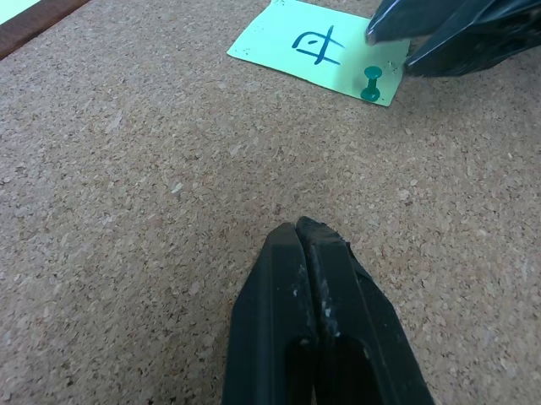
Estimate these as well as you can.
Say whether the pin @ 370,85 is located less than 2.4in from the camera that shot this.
no
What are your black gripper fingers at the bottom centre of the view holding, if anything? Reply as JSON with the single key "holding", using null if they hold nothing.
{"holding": null}
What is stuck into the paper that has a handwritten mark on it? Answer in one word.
Pushpin
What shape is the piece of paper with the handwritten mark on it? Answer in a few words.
Roughly rectangular
